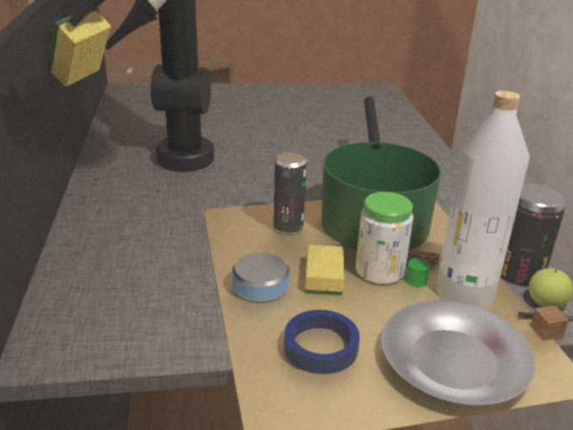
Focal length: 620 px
What's the distance from my viewpoint to the jar at <533, 233>? Answer: That's 35.5 in.
Tell me the distance from the viewpoint to the plate at <458, 352>. Answer: Roughly 31.9 in.
Work out how far the bottle at <483, 206> is from the camera's viewpoint. Answer: It's roughly 32.0 in from the lens.
What distance separates pixel <565, 246> from the camera? Answer: About 53.0 in from the camera.
how far away is pixel <408, 216> from the camera in this shot Answer: Approximately 35.1 in.
